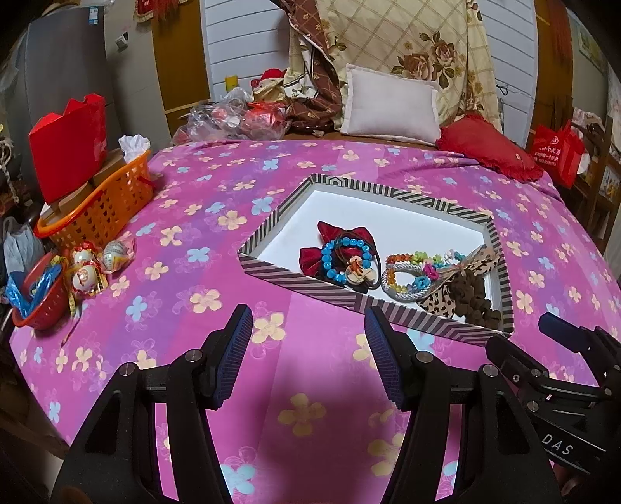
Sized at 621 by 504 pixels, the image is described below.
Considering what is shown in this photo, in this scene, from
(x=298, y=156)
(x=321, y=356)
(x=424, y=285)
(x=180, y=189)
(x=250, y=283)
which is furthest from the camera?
(x=298, y=156)

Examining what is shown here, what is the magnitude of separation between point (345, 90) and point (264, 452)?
1112mm

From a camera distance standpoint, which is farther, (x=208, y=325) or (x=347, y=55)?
(x=347, y=55)

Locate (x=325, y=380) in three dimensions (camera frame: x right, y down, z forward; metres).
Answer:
(0.017, 0.117, 0.198)

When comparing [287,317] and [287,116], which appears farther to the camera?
[287,116]

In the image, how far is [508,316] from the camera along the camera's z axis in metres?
0.188

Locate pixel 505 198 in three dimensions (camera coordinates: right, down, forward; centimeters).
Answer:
(48.9, -13.7, 42.8)

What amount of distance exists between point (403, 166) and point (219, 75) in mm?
1062

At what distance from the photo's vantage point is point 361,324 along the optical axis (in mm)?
239

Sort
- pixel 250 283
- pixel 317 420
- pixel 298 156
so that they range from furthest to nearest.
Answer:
pixel 298 156 > pixel 250 283 > pixel 317 420

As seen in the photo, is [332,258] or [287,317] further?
[332,258]

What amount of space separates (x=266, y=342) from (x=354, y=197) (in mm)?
289

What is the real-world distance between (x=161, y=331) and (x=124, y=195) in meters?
0.342

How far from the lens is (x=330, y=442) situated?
0.507 feet

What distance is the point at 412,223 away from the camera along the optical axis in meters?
0.352

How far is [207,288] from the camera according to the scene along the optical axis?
283mm

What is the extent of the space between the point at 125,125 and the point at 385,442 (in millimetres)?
1899

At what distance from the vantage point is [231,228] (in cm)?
36.8

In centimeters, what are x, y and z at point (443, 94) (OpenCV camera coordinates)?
(60.8, -71.4, 76.1)

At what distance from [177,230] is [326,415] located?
1.143ft

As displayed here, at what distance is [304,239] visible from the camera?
338 mm

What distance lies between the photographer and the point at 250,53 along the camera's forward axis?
825 millimetres

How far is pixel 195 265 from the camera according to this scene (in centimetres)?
31.3
